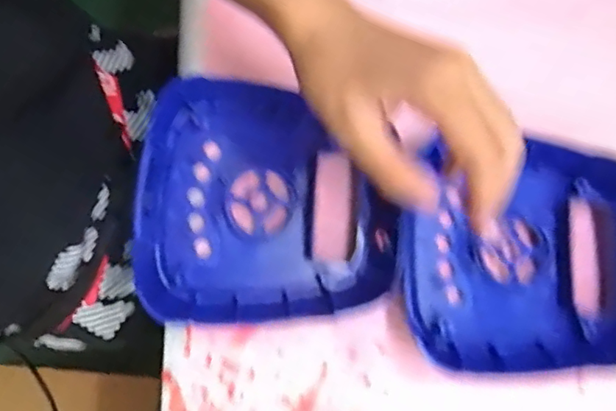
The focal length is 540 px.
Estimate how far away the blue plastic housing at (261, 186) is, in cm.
38.1
